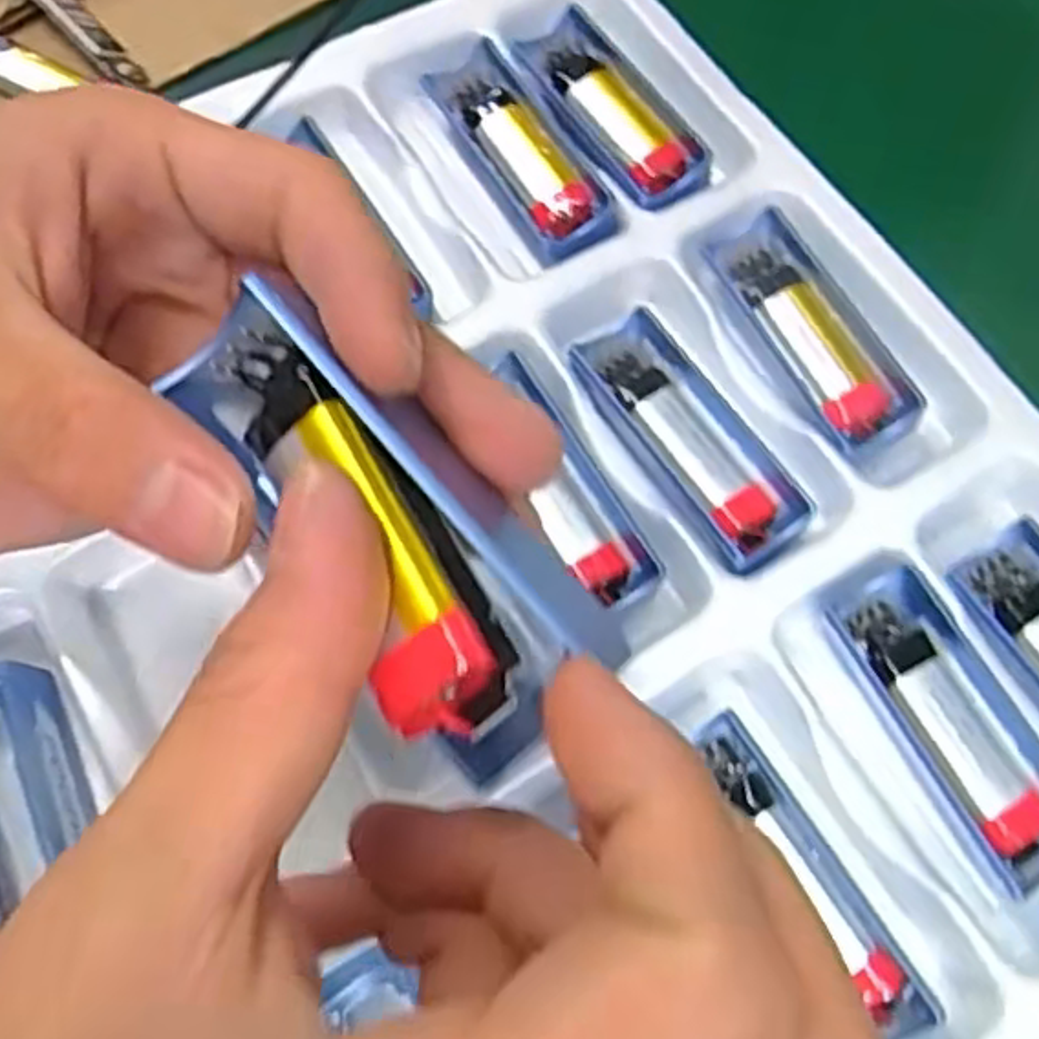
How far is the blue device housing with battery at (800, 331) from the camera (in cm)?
31.5
